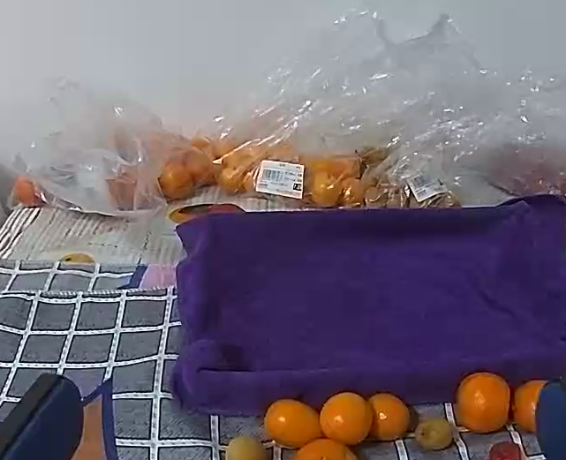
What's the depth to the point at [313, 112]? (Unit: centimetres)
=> 60.0 cm
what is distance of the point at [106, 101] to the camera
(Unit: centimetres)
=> 47.2 cm
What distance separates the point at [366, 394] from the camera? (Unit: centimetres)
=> 36.0 cm
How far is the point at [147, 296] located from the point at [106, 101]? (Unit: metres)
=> 0.181 m
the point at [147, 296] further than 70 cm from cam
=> no
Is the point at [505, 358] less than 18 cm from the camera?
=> no
